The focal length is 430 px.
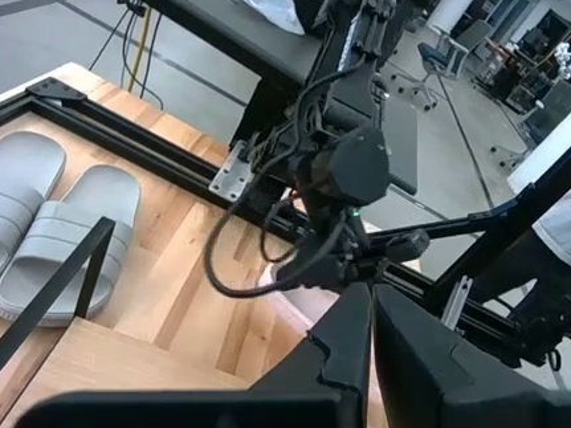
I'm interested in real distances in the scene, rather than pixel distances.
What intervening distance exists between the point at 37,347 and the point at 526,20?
5.38m

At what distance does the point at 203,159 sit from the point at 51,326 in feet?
1.27

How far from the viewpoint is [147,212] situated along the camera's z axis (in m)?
0.64

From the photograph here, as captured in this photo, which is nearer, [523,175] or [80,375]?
[80,375]

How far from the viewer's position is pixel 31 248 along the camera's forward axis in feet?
1.51

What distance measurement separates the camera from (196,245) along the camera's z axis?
0.63 meters

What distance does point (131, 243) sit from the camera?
23.02 inches

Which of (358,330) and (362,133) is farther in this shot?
(362,133)

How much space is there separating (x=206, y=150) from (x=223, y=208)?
150mm

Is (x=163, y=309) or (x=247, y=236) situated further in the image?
(x=247, y=236)

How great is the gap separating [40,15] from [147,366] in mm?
2660

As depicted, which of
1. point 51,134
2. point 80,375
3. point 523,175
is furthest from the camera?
point 523,175

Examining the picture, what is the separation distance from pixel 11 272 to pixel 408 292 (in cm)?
58.8

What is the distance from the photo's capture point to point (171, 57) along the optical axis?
109.95 inches

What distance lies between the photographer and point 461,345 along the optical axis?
68 millimetres

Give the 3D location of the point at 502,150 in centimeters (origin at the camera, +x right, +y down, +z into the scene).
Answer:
(243.8, -71.7, 458.7)

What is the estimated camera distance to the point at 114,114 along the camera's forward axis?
741 millimetres

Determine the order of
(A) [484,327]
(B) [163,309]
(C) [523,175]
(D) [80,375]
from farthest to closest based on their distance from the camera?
1. (C) [523,175]
2. (A) [484,327]
3. (B) [163,309]
4. (D) [80,375]

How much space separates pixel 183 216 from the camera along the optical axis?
0.66 metres

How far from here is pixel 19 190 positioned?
49.2cm

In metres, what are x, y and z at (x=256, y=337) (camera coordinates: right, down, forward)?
(-0.037, 0.160, 0.561)

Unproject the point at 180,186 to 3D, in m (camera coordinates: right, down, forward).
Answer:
(-0.164, -0.044, 0.707)

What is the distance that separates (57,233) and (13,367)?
134mm
